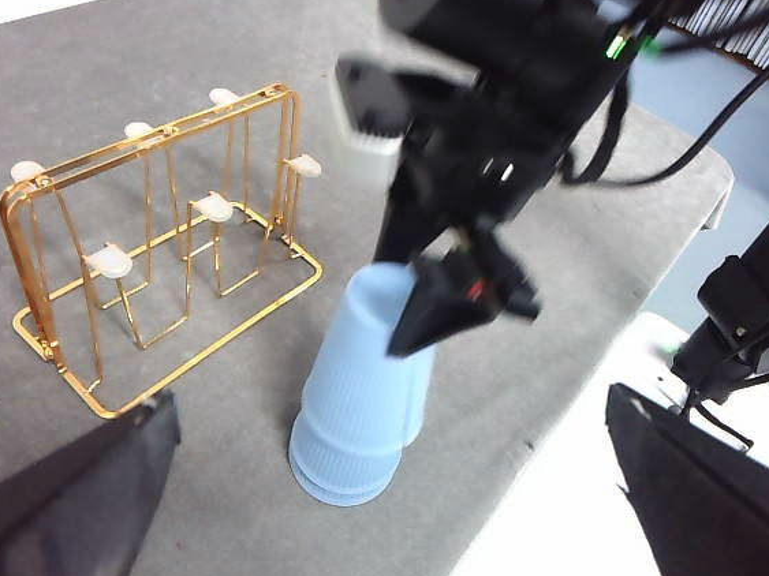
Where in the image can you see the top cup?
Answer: 380,336
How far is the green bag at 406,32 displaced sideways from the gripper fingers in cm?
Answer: There isn't a green bag in this view.
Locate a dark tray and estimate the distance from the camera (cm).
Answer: I'd need a view that shows the dark tray, and this one doesn't.
